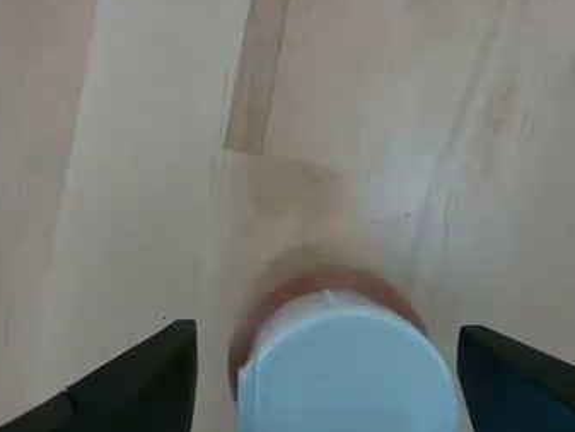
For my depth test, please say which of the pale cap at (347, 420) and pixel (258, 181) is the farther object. Pixel (258, 181)
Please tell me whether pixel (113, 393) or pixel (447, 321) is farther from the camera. Pixel (447, 321)
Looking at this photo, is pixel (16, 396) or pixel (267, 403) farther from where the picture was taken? Pixel (16, 396)
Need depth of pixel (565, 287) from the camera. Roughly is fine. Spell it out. Sixteen centimetres
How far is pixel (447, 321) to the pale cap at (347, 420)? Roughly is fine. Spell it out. Eleven centimetres
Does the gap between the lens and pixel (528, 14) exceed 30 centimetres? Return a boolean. False
